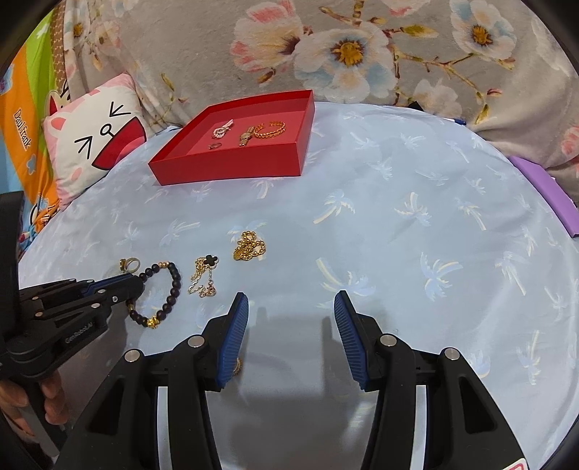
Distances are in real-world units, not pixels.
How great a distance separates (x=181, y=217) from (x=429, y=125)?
0.432m

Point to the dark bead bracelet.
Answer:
[173,293]

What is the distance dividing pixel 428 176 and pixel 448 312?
199 mm

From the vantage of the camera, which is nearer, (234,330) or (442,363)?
(442,363)

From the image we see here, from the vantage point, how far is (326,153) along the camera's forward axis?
30.3cm

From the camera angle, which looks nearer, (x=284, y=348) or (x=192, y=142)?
(x=284, y=348)

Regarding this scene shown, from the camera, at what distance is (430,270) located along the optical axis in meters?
0.158

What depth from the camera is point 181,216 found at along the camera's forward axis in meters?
0.249

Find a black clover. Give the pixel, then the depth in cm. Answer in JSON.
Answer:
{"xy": [210, 260], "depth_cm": 19.1}

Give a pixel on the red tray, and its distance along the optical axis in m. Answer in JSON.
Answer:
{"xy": [232, 168], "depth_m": 0.277}

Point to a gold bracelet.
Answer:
(249, 247)

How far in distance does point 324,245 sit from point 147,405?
171mm

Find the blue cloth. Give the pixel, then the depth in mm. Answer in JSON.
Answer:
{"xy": [398, 224], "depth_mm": 198}

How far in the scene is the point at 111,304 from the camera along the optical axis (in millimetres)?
124

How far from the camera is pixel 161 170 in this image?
0.961 feet

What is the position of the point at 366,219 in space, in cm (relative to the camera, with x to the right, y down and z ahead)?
(7.2, -2.3, 20.7)

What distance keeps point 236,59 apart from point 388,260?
20.91 inches

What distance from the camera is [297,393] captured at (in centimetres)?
11.1

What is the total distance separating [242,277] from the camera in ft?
0.580

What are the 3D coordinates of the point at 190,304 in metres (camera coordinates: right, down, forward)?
(-0.081, 0.050, 0.163)

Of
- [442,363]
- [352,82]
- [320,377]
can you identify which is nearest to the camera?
[442,363]

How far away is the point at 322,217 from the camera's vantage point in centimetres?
21.5
